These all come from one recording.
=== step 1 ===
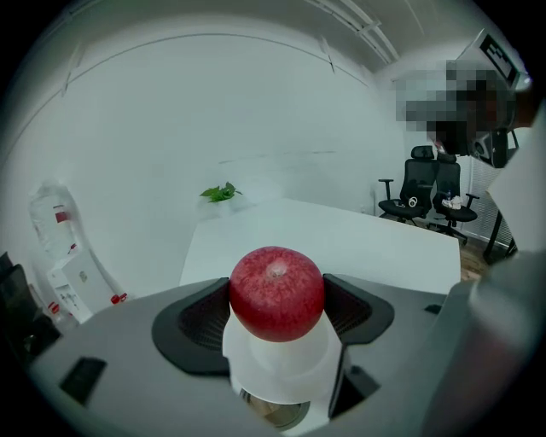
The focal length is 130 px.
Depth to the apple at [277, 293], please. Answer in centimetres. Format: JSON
{"value_cm": 6.4}

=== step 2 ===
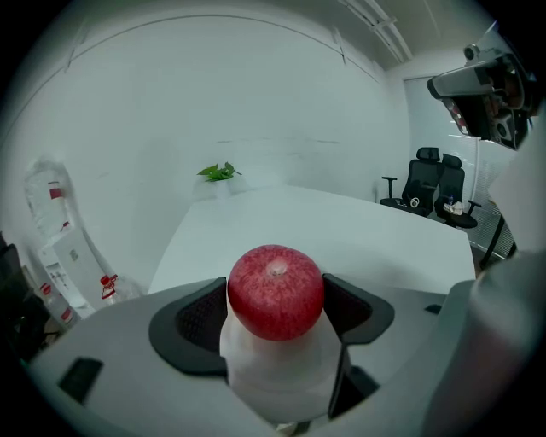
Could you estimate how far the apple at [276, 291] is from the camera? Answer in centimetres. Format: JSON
{"value_cm": 6.4}

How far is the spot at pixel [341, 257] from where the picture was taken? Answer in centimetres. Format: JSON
{"value_cm": 20.8}

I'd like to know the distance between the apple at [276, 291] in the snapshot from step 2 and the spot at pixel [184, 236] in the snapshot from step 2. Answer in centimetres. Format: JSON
{"value_cm": 35.3}

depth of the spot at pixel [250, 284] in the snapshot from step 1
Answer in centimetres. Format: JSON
{"value_cm": 7.0}

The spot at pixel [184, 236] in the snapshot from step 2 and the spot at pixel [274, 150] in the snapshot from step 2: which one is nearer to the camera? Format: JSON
{"value": "spot at pixel [184, 236] in the snapshot from step 2"}

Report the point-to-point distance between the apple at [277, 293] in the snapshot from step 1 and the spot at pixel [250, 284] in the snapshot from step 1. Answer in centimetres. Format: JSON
{"value_cm": 1.7}

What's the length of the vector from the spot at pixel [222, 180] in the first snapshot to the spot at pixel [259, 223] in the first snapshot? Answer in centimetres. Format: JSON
{"value_cm": 40.3}

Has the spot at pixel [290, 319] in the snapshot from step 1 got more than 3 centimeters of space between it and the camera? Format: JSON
{"value": true}

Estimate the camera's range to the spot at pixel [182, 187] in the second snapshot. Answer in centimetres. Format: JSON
{"value_cm": 63.1}

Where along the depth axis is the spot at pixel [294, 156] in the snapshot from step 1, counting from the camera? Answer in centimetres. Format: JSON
{"value_cm": 92.3}

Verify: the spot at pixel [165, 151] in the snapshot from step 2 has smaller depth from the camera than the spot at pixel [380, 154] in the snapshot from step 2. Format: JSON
{"value": true}

